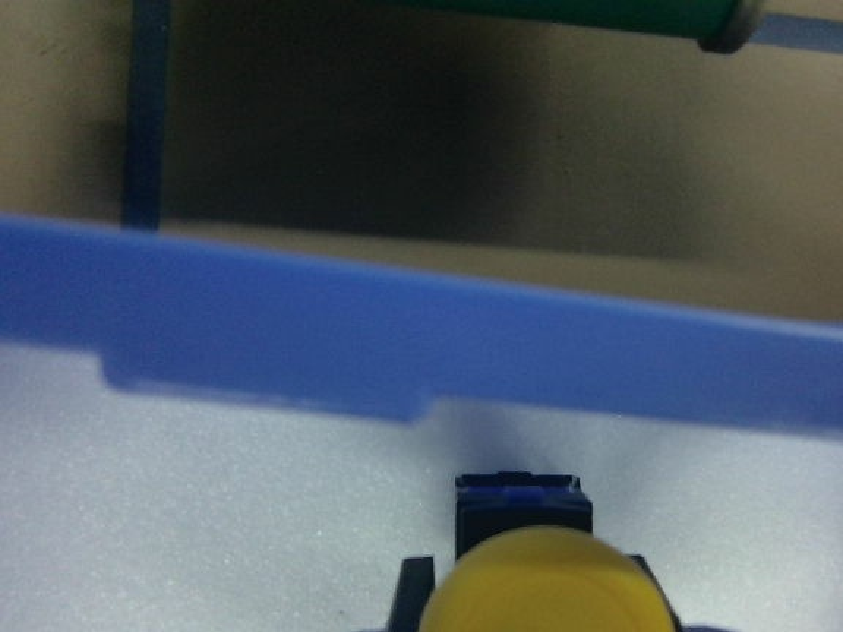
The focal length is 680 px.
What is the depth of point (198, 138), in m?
0.192
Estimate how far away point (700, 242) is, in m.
0.209
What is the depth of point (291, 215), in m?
0.195
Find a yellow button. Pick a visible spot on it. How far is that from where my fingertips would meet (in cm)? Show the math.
Where the fingertips would meet: pixel (521, 596), depth ≈ 16.0 cm
Yellow button: pixel (545, 615), depth ≈ 11.0 cm
Forward = object depth - fingertip depth = 11.0 - 16.0 = -5.0 cm
Right of the fingertips ≈ 0.0 cm
Down from the fingertips ≈ -1.5 cm
Straight-line distance = √(forward² + right² + down²) = √((-5.0)² + 0.0² + (-1.5)²) = 5.2 cm
